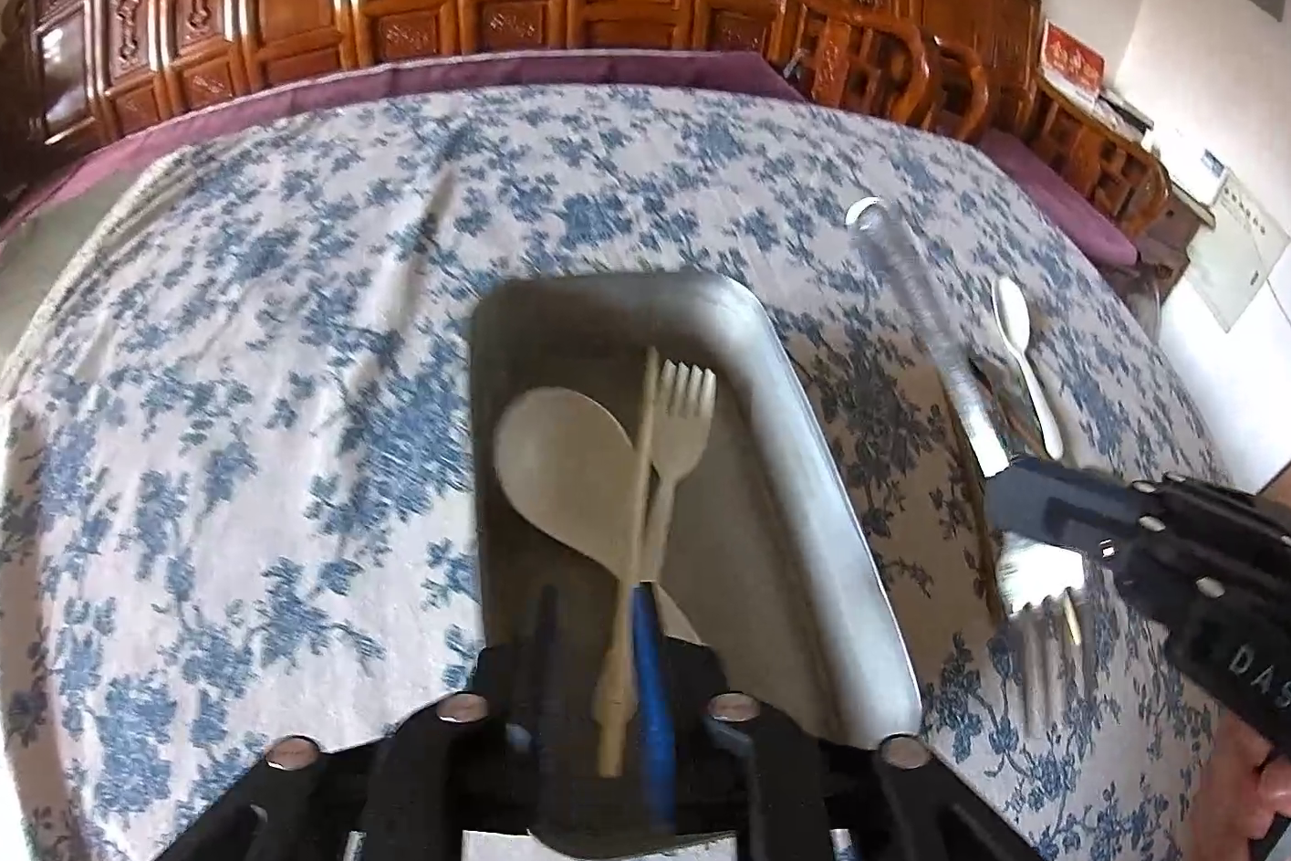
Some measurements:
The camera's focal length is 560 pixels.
**Question:** will need to grip the white spoon at (561, 455), how wide is it
**Answer:** 0.055 m

**Question:** What is the direct line distance between the grey metal tray at (769, 562) and the white spoon at (561, 455)?
**Answer:** 0.092 m

